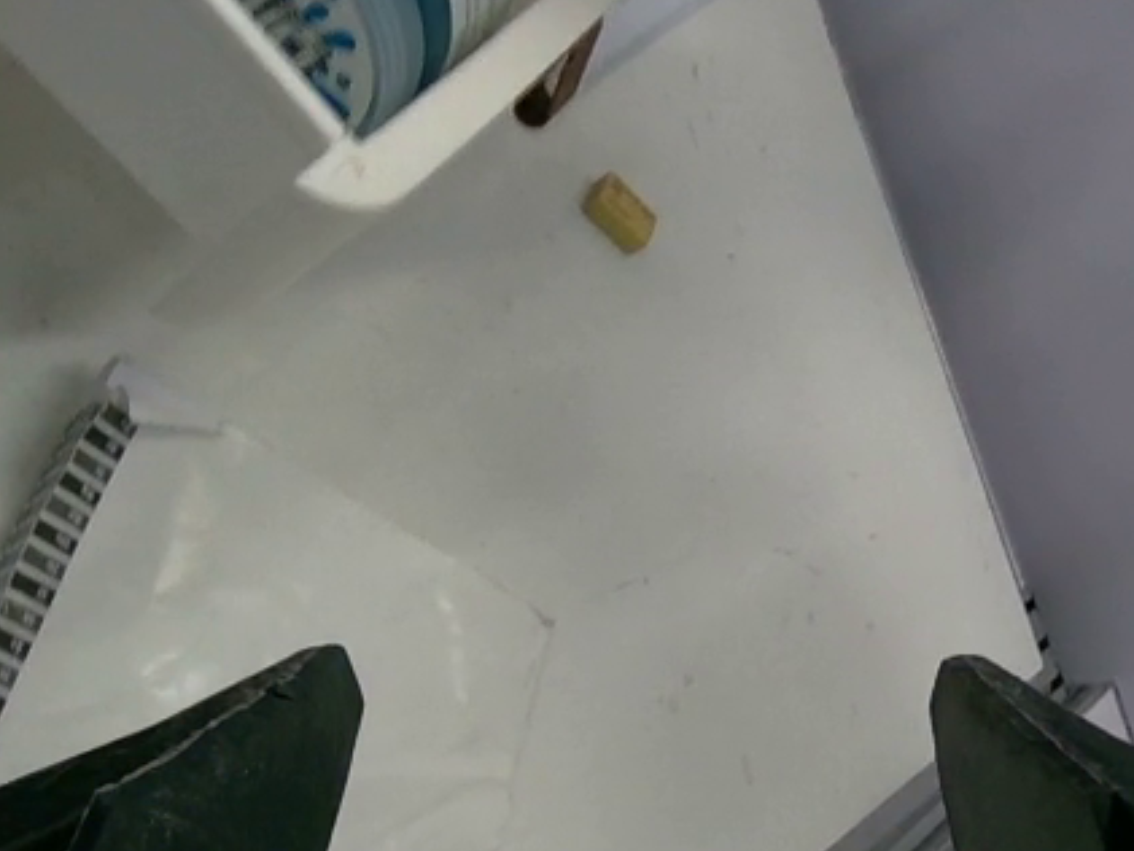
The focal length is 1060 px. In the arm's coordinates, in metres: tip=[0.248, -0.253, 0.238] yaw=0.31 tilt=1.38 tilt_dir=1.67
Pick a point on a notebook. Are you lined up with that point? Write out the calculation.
Notebook: pixel (294, 569)
Going straight down, the gripper lands at: (90, 828)
Offset right in the picture ≈ 0.038 m
Offset up in the picture ≈ 0.082 m
Picture right, in the arm's axes = (cos(yaw), sin(yaw)) = (cos(0.31), sin(0.31)) = (0.952, 0.305)
Picture up, in the arm's axes = (-sin(yaw), cos(yaw)) = (-0.305, 0.952)
Move = offset right × picture right + offset up × picture up = 0.038 × (0.952, 0.305) + 0.082 × (-0.305, 0.952) = (0.011, 0.090) m
New position = tip + move = (0.248, -0.253) + (0.011, 0.090) = (0.259, -0.163) m
Length of the move = √(0.011² + 0.090²) = 0.091 m
Lined up (within 0.02 m)? 0.091 ≥ 0.02, so no
